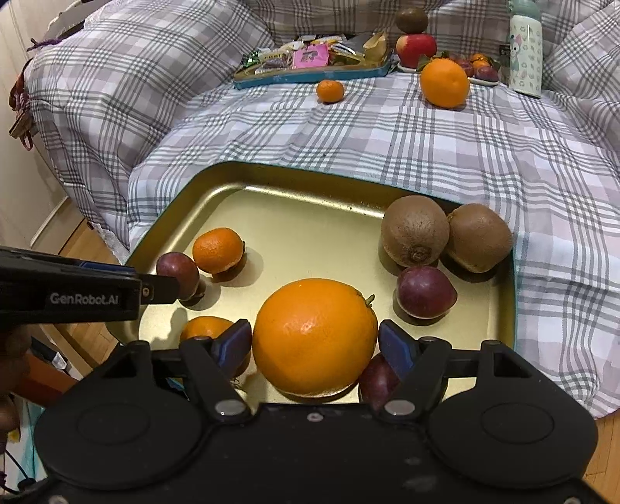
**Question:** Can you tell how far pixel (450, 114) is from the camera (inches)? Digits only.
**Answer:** 12.1

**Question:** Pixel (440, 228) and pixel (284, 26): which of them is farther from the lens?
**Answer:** pixel (284, 26)

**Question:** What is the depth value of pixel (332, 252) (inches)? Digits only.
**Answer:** 9.6

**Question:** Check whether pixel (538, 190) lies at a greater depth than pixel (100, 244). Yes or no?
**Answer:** no

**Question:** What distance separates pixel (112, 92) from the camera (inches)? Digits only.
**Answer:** 13.2

